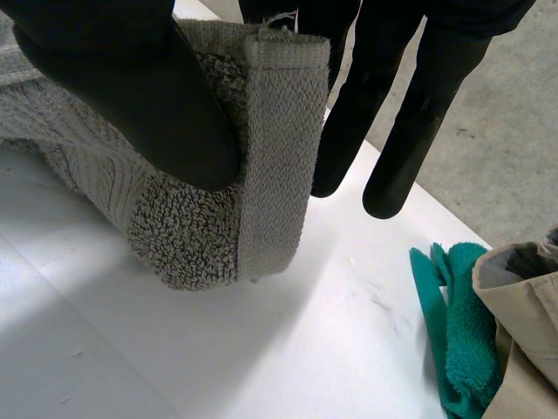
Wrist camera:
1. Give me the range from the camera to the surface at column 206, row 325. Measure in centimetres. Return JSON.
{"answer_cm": 15.8}
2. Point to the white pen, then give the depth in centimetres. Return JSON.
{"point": null, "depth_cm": null}
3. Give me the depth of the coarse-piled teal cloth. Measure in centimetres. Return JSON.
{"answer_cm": 22.3}
